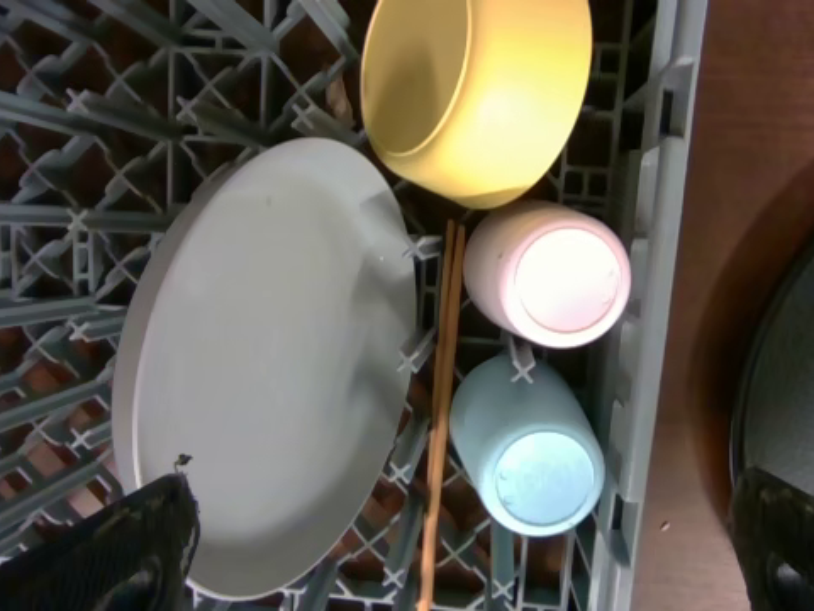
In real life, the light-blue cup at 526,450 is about 3.5 inches long.
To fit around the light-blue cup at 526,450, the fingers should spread 2.3 inches.
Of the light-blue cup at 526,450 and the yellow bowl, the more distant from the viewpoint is the light-blue cup.
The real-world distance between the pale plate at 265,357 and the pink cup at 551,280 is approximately 4.9 inches.
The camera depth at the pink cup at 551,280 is 9.1 inches.
